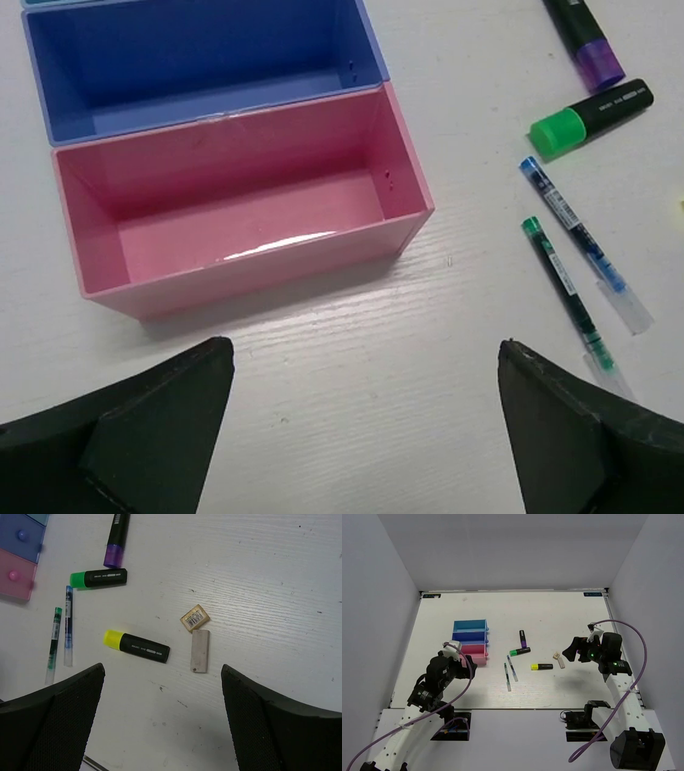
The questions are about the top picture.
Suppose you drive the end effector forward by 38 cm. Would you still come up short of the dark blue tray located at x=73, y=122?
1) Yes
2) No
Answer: 2)
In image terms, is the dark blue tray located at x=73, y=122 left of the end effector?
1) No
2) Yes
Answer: 2)
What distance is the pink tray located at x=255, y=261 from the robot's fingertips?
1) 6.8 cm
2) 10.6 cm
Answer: 2)
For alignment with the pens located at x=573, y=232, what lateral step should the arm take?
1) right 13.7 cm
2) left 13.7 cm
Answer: 1)
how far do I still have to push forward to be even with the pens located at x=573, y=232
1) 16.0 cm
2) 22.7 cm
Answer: 1)
